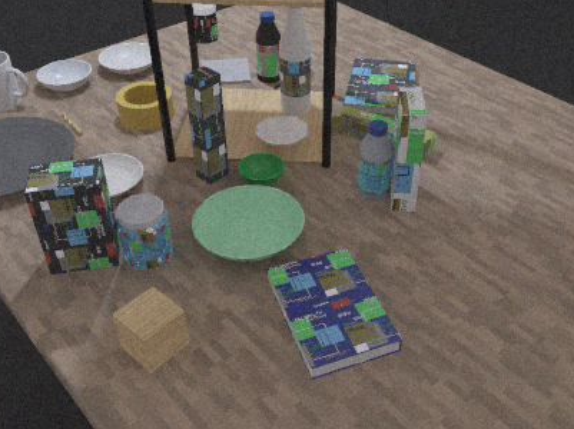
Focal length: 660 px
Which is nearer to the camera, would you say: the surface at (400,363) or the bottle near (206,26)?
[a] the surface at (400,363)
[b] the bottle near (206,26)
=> [a]
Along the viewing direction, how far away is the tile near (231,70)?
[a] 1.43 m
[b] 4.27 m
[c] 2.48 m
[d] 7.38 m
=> [a]
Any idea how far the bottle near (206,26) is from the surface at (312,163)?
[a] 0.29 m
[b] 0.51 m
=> [b]
